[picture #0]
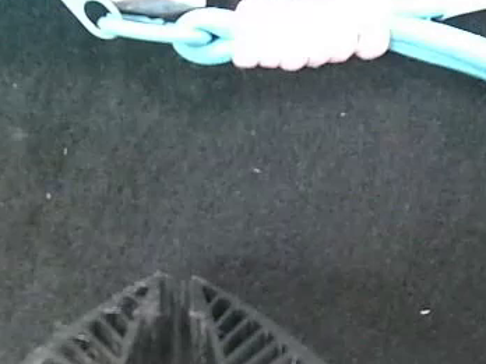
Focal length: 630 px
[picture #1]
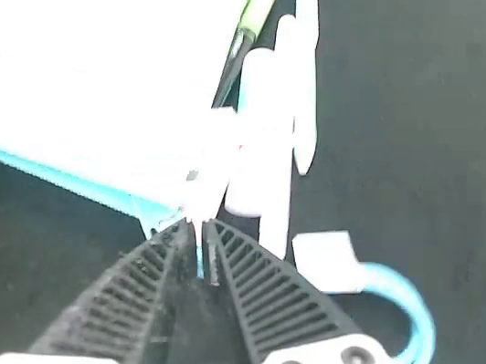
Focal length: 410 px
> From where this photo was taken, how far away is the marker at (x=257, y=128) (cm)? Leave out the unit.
21.1
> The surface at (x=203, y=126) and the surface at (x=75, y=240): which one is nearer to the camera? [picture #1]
surface at (x=75, y=240)
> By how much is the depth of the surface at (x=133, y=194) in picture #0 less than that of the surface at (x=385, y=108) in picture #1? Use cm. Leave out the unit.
11.3
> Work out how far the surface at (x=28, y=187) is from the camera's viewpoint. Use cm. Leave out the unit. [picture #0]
14.0
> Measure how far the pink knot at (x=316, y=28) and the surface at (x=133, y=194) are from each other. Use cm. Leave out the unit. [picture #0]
5.4
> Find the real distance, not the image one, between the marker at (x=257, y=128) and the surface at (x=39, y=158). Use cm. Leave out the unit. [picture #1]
10.3
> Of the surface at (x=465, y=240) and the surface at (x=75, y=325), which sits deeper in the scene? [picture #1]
surface at (x=465, y=240)
